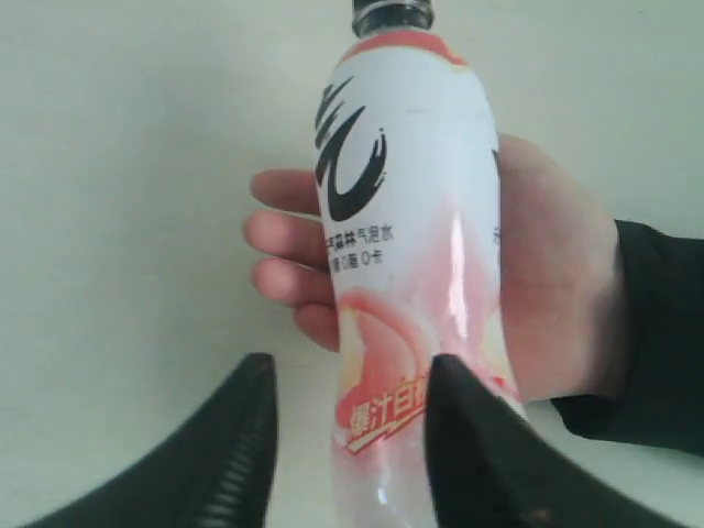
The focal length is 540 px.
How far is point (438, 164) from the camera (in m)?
0.164
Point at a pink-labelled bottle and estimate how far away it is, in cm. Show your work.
Location: (407, 140)
Endpoints: (331, 267), (499, 258)
Size in pixels = √((499 − 331)² + (267 − 258)²) = 168 px
Physical size ≈ 5.4 cm
Depth = focal length × physical size / size in pixels = 540 × 5.4 / 168 = 17.4 cm
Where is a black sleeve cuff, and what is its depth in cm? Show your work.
Location: (658, 411)
Endpoints: (626, 441), (656, 231)
Size in pixels = √((656 − 626)² + (441 − 231)²) = 212 px
Physical size ≈ 8.5 cm
Depth = focal length × physical size / size in pixels = 540 × 8.5 / 212 = 21.7 cm
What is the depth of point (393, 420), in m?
0.158
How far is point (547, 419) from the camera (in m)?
0.272
